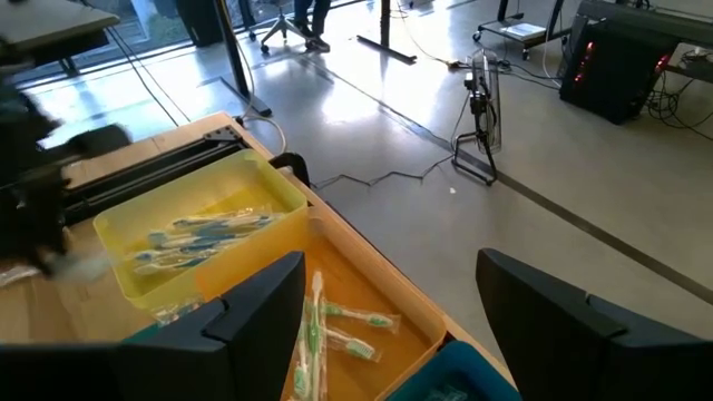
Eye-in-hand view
### Depth comparison between the surface at (419, 348) and the surface at (115, 85): which is farther?
surface at (115, 85)

### Which is more close to camera, the surface at (546, 152) or the surface at (410, 62)?
surface at (546, 152)

### Now find how far the surface at (115, 85) is from the surface at (206, 106). Report lengths in metres. A rough figure will do. Just the number.
1.0

### How far from the surface at (546, 152) is the surface at (410, 62), in metres? A rough figure will do. Just the number.
1.5

### What's the depth to the surface at (206, 106), in metres? A rough figure will do. Just the number.
2.6

### Need depth of the surface at (440, 207) from the camera. Report lengths in metres. A rough figure will do. Just the number.
1.8

### Not the pixel distance, the real one: how far is the surface at (419, 348) from the surface at (440, 207), in metres? A rough figure will do. Just the number.
1.4

